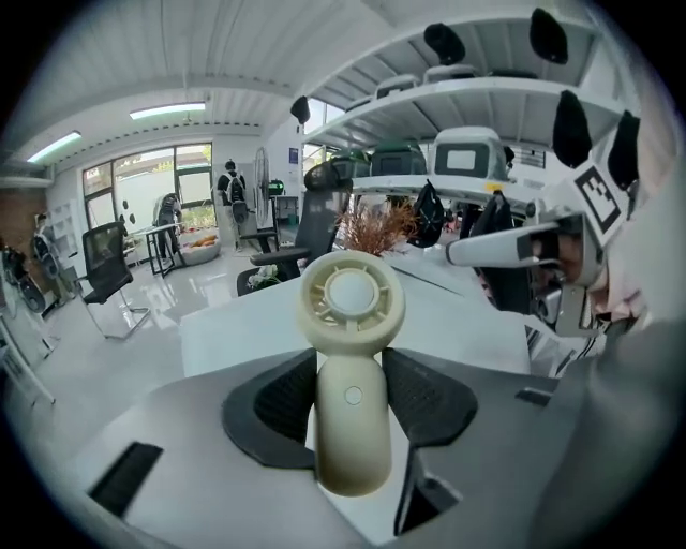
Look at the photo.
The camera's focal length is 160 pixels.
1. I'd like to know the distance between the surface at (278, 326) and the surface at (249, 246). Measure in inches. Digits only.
141.2
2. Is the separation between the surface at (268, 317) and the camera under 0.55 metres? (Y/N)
Y
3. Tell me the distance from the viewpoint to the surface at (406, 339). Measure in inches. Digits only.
11.8
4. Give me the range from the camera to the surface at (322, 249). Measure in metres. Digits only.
0.879
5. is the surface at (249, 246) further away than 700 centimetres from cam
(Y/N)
N
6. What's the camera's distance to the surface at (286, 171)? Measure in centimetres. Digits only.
382.3
